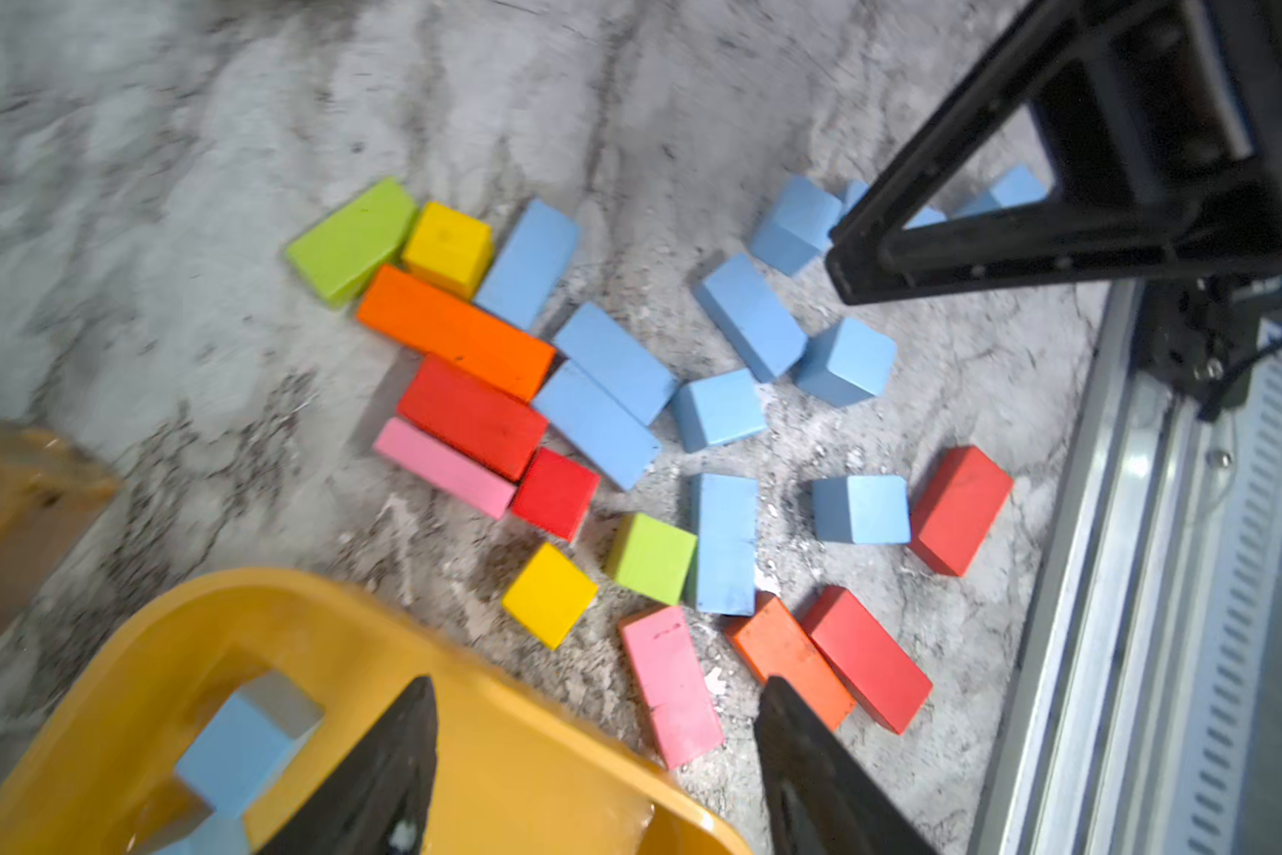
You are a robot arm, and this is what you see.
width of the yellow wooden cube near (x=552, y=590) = 29 mm
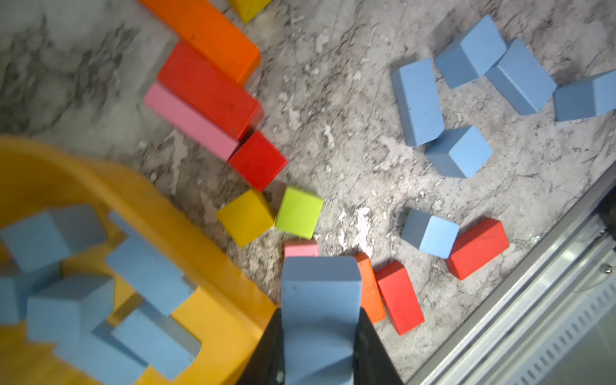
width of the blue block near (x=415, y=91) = 32 mm
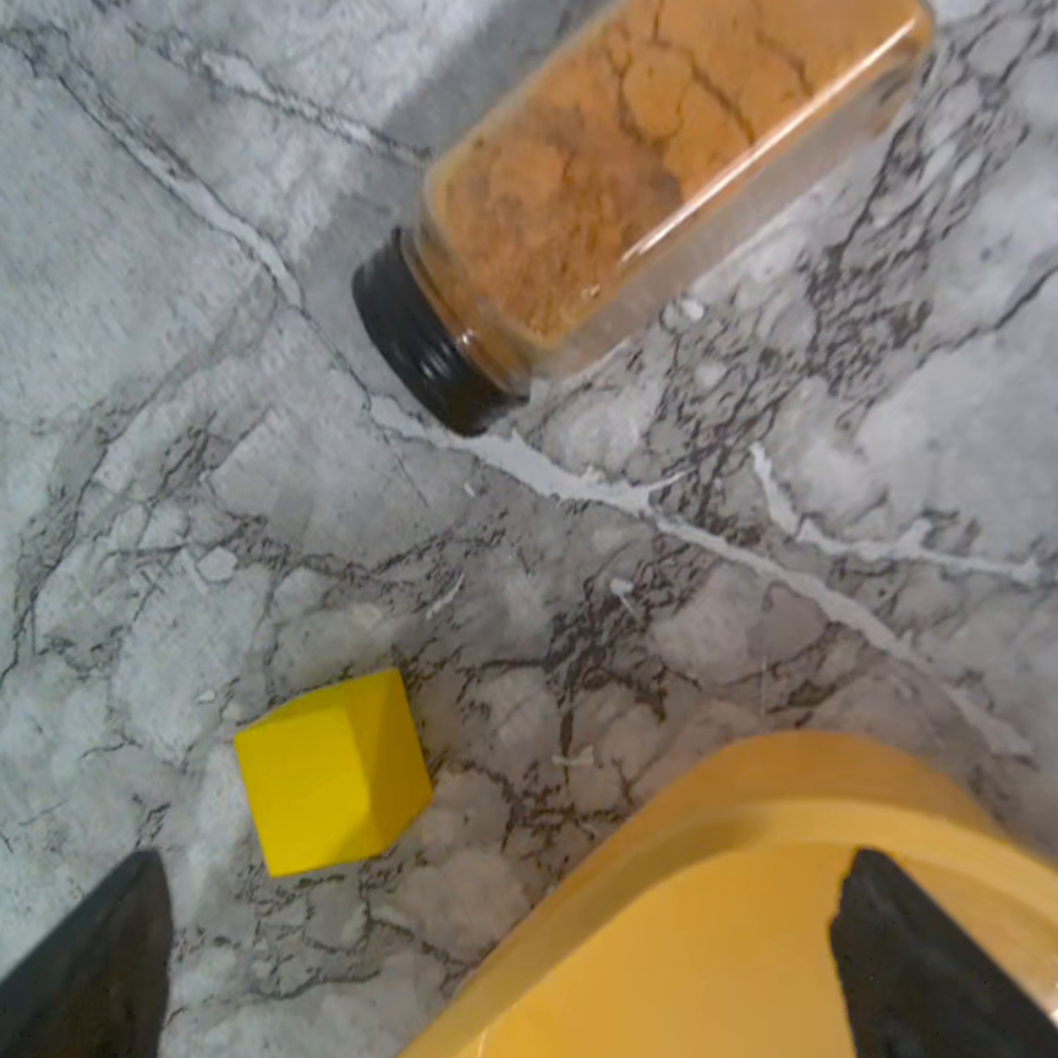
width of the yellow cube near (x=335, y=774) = 38 mm
